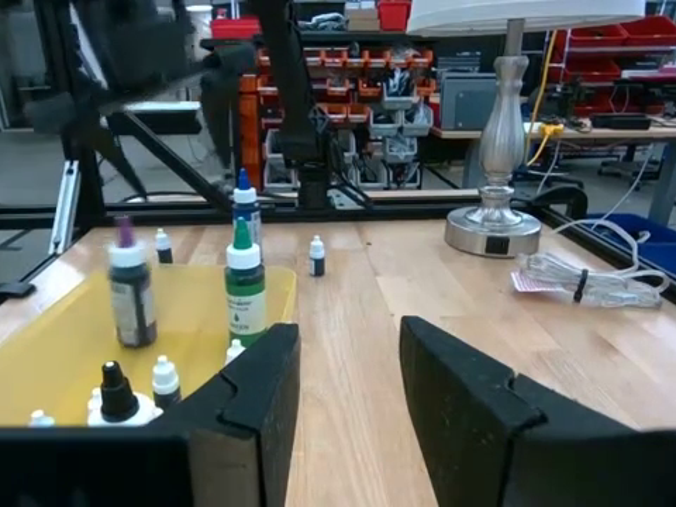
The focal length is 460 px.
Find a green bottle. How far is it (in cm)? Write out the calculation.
Location: (245, 288)
Edge pixels: (225, 283), (263, 281)
Size in pixels = √((263 − 225)² + (283 − 281)²) = 38 px
True size ≈ 3.1 cm
Distance = focal length × true size / size in pixels = 460 × 3.1 / 38 = 37.5 cm
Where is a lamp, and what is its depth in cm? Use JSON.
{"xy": [493, 231], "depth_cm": 59.1}
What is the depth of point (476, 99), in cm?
215.6
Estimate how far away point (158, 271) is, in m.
0.416
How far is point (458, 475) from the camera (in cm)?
7.5
